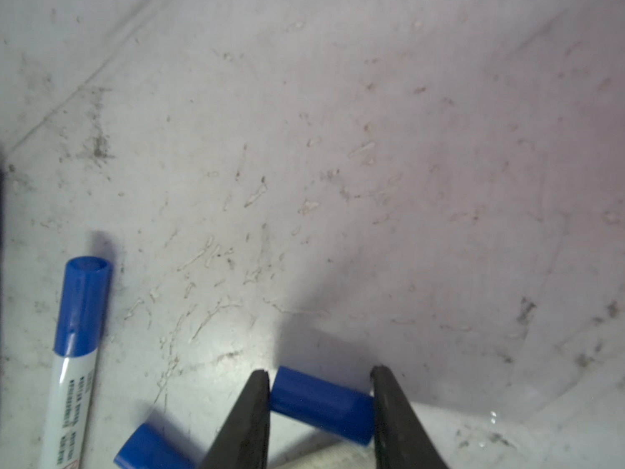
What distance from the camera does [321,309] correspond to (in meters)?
0.098

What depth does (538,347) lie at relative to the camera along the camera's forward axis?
8.6cm

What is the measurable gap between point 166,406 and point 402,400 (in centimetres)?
9.9

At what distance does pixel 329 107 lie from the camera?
0.280 feet

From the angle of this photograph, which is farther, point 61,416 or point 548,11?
point 61,416

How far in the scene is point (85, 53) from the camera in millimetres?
99

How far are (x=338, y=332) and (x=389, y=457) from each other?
1.38 inches

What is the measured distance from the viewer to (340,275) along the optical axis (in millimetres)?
95

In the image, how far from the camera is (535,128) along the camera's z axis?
7.5 centimetres

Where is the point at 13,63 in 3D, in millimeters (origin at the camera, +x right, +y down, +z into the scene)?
(-113, -61, 106)

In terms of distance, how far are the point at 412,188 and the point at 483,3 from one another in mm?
49

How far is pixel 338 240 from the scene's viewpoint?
9.3cm

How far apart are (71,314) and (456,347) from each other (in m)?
0.136

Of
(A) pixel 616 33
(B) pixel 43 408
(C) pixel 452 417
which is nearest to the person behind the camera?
(A) pixel 616 33

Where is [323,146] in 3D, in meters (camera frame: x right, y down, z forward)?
(0.004, -0.026, 0.088)

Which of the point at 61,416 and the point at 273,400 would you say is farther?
the point at 61,416

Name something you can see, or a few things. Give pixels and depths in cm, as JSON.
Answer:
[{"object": "loose cap", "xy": [322, 405], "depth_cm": 9.0}]

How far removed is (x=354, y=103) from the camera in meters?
0.084
